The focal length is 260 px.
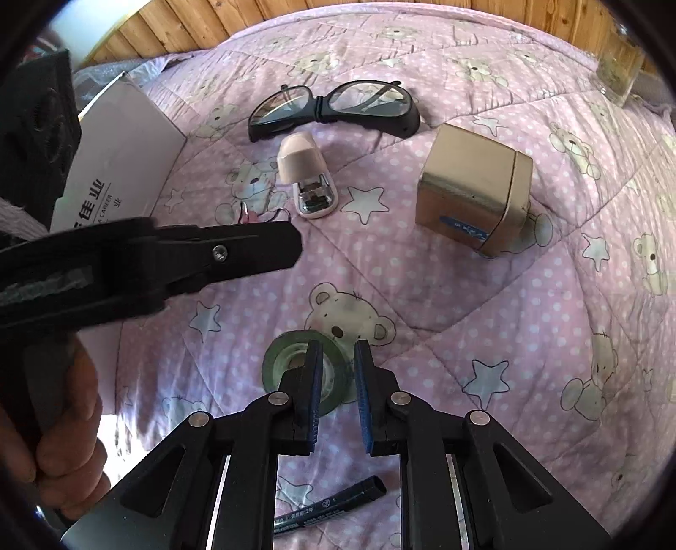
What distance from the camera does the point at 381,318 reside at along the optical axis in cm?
13.6

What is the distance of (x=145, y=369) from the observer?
163 mm

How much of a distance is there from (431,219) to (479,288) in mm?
46

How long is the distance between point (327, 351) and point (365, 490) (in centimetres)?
8.1

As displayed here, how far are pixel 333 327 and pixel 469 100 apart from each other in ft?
0.71

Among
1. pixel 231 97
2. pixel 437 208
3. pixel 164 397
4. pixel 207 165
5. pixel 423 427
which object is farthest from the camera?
pixel 231 97

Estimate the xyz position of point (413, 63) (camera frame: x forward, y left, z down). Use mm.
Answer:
(189, -81, -223)

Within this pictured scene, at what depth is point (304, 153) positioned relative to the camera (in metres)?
0.12

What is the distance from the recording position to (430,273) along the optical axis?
13.6 centimetres

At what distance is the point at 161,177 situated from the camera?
211 millimetres

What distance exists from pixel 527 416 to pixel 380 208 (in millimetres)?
154

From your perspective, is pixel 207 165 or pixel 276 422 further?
pixel 207 165

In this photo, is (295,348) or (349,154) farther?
(349,154)

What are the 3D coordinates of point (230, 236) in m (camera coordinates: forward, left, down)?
(0.090, 0.039, -0.016)

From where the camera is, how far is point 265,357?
0.14 m

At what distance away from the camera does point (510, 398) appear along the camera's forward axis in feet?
0.35

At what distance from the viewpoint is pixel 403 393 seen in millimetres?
79

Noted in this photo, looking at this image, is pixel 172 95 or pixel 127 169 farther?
pixel 172 95

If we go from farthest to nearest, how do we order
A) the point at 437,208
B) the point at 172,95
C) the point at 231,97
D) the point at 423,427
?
1. the point at 172,95
2. the point at 231,97
3. the point at 437,208
4. the point at 423,427

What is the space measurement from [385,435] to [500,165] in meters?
0.12

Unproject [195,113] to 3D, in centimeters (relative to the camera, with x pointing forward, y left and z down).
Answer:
(24.7, 17.8, -21.3)

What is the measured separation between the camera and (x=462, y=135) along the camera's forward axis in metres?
0.10

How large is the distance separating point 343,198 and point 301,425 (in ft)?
0.44
